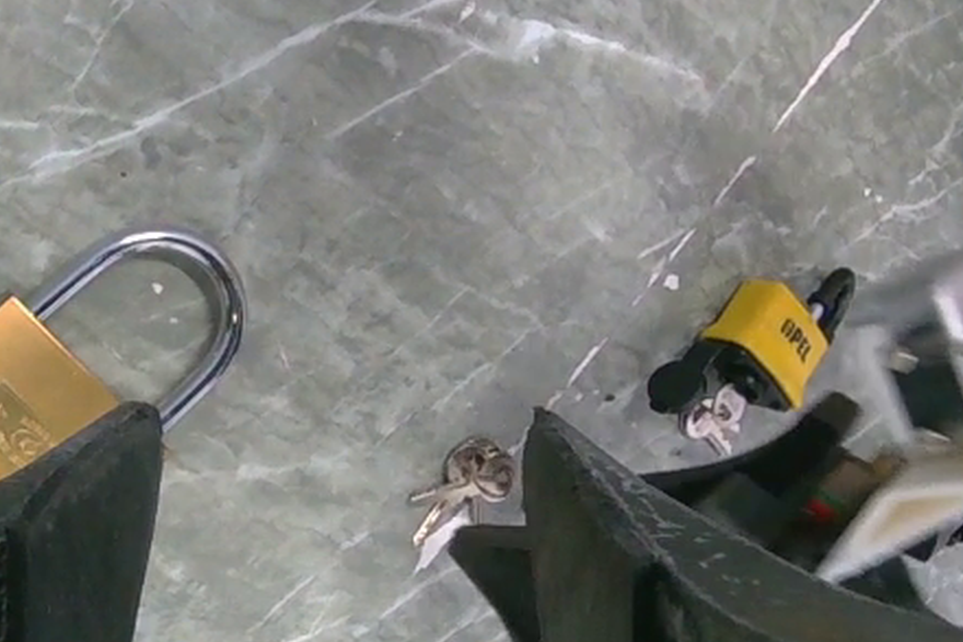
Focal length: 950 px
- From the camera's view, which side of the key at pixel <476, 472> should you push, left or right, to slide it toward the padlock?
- Right
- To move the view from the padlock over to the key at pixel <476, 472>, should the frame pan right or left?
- Right
